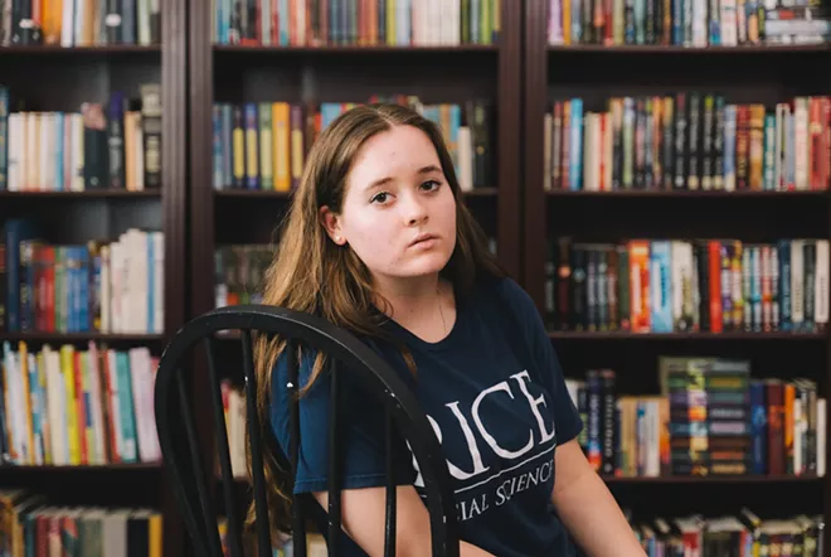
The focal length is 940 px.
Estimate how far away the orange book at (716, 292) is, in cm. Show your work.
Edge pixels: (714, 240), (716, 333)
True size ≈ 25.0 cm
Apparent size = √((716 - 714)² + (333 - 240)²) = 93 px
Distance from the camera = focal length · true size / apparent size = 940 · 25.0 / 93 = 252.7 cm
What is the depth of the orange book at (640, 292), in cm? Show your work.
Edge pixels: (638, 239), (640, 332)
True size ≈ 25.1 cm
Apparent size = √((640 - 638)² + (332 - 239)²) = 93 px
Distance from the camera = focal length · true size / apparent size = 940 · 25.1 / 93 = 253.7 cm
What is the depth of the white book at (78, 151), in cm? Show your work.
Edge pixels: (77, 113), (77, 191)
True size ≈ 20.9 cm
Apparent size = 191 - 113 = 78 px
Distance from the camera = focal length · true size / apparent size = 940 · 20.9 / 78 = 251.9 cm
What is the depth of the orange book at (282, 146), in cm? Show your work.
Edge pixels: (280, 102), (282, 191)
True size ≈ 23.8 cm
Apparent size = √((282 - 280)² + (191 - 102)²) = 89 px
Distance from the camera = focal length · true size / apparent size = 940 · 23.8 / 89 = 251.4 cm
